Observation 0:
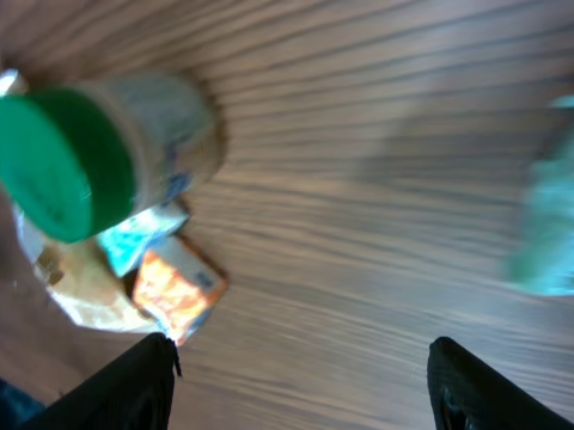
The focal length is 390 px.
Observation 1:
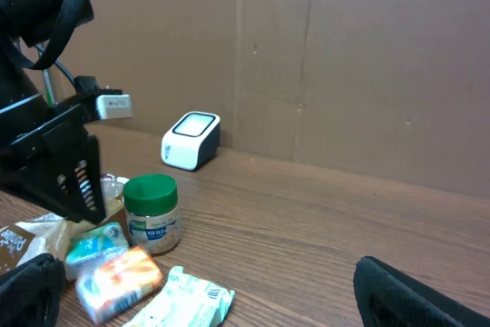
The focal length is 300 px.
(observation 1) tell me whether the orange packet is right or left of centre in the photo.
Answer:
Left.
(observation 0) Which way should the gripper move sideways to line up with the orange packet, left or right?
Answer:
Left.
